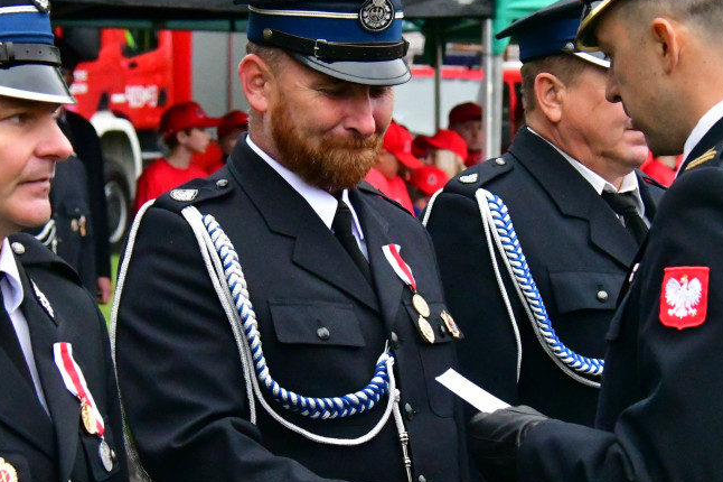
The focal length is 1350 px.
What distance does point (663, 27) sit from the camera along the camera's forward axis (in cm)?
228

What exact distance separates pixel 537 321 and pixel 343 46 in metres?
0.91

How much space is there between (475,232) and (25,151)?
1.40m

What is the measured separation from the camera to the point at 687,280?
6.89 ft

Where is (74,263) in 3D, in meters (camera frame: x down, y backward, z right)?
(0.12, -7.12, -1.52)

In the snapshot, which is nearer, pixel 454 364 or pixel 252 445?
pixel 252 445

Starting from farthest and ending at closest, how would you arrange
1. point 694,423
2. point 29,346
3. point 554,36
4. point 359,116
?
point 554,36 → point 359,116 → point 29,346 → point 694,423

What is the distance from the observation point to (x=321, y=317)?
2.73 m

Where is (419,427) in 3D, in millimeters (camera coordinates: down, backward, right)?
(390, -2818, 121)

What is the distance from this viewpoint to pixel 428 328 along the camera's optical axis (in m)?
2.92

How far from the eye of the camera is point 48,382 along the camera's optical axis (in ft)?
7.79

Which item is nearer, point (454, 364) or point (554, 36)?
point (454, 364)

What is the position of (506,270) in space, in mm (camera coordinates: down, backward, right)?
(74, -3375, 362)

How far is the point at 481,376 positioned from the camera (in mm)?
3336

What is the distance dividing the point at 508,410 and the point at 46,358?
2.83ft

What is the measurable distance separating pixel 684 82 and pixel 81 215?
17.2 ft

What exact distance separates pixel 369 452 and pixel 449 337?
0.37 metres

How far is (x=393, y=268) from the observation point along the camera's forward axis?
297 cm

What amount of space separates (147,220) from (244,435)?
535 millimetres

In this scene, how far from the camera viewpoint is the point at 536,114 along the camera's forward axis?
3.66 metres

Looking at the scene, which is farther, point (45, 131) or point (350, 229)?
point (350, 229)

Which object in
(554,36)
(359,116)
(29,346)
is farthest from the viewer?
(554,36)

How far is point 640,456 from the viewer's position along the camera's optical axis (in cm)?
212
